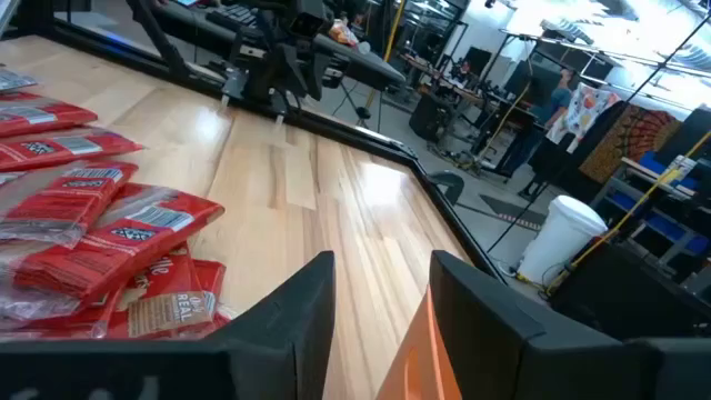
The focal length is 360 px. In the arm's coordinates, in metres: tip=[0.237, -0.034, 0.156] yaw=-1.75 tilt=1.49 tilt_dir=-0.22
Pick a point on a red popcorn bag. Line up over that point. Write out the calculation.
Red popcorn bag: at (33, 115)
Going straight down, the gripper lands: below the picture
Error right in the picture: about -0.280 m
Error up in the picture: about 0.247 m
Picture right, in the arm's axes = (cos(yaw), sin(yaw)) = (cos(-1.75), sin(-1.75)) = (-0.178, -0.984)
Picture up, in the arm's axes = (-sin(yaw), cos(yaw)) = (0.984, -0.178)
Move = error right * picture right + error up * picture up = -0.280 * (-0.178, -0.984) + 0.247 * (0.984, -0.178) = (0.293, 0.232) m
New position = tip + move = (0.237, -0.034) + (0.293, 0.232) = (0.530, 0.198) m
Distance to move = sqrt(0.293^2 + 0.232^2) = 0.374 m
Lined up before the move (within 0.02 m)? 0.374 >= 0.02, so no
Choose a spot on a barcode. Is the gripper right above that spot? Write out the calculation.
Barcode: at (159, 217)
Going straight down, the gripper lands: below the picture
Error right in the picture: about -0.115 m
Error up in the picture: about 0.143 m
Picture right, in the arm's axes = (cos(yaw), sin(yaw)) = (cos(-1.75), sin(-1.75)) = (-0.178, -0.984)
Picture up, in the arm's axes = (-sin(yaw), cos(yaw)) = (0.984, -0.178)
Move = error right * picture right + error up * picture up = -0.115 * (-0.178, -0.984) + 0.143 * (0.984, -0.178) = (0.161, 0.088) m
New position = tip + move = (0.237, -0.034) + (0.161, 0.088) = (0.398, 0.054) m
Distance to move = sqrt(0.161^2 + 0.088^2) = 0.183 m
Lined up (within 0.02 m)? 0.183 >= 0.02, so no
